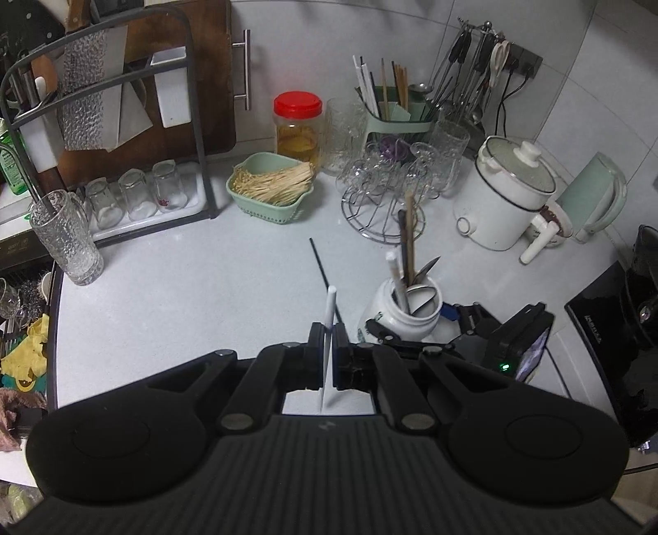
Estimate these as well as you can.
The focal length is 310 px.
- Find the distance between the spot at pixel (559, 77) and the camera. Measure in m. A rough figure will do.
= 0.71
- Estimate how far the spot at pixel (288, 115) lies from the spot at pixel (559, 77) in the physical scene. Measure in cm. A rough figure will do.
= 98
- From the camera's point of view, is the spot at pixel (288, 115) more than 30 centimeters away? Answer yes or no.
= yes
